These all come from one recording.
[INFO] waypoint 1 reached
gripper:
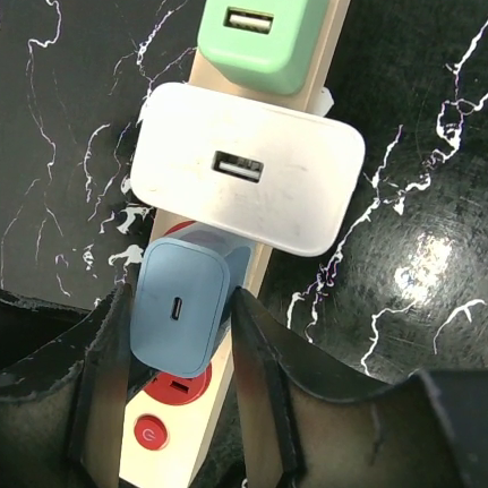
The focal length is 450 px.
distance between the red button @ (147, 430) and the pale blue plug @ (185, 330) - 3.4 inches.
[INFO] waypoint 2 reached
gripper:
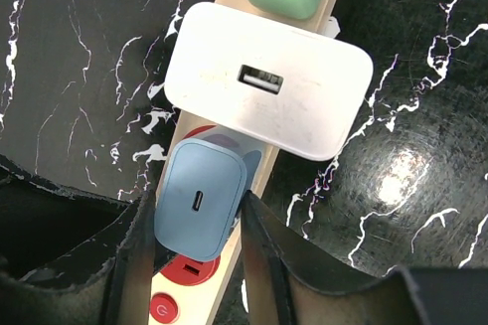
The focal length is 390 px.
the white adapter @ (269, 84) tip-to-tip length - 2.1 inches.
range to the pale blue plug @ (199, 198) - 5.3 inches.
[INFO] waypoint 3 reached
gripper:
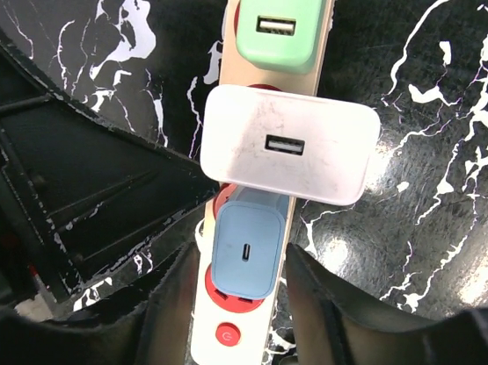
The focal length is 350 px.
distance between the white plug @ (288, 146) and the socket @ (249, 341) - 5.5 inches.
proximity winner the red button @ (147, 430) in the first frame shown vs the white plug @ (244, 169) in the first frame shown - The white plug.
